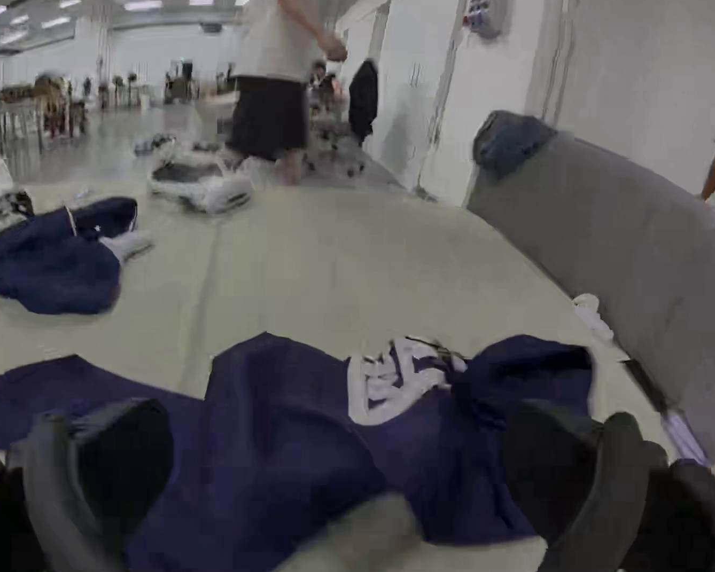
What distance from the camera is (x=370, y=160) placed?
359.5cm

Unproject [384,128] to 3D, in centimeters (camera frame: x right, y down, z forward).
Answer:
(34.7, -187.0, 331.1)

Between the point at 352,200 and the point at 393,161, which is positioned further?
the point at 393,161

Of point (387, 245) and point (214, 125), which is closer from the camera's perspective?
point (387, 245)

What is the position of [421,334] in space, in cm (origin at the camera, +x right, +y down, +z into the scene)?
(9.6, 7.3, 44.8)

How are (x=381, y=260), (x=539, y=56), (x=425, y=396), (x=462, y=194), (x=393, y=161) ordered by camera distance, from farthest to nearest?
(x=393, y=161) → (x=462, y=194) → (x=539, y=56) → (x=381, y=260) → (x=425, y=396)

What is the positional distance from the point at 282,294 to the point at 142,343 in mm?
214

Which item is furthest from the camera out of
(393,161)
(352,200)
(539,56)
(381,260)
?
(393,161)

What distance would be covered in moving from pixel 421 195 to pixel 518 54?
1448 mm

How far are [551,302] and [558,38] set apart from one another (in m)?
1.812

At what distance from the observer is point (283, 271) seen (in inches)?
19.52

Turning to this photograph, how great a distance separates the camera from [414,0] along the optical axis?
2341 mm

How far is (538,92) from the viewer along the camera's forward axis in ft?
4.553

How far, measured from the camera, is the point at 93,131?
293.9 centimetres

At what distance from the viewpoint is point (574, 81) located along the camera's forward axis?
1354 millimetres

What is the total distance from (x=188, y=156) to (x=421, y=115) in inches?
98.59

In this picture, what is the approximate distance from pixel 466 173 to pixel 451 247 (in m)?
1.525

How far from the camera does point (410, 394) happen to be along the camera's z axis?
272 mm

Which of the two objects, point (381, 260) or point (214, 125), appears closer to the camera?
point (381, 260)

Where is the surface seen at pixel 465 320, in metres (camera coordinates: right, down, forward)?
(0.185, 0.061, 0.499)

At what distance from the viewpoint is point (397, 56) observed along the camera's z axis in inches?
112.56

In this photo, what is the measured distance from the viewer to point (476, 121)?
182.9 cm

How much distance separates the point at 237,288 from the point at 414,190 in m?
2.544
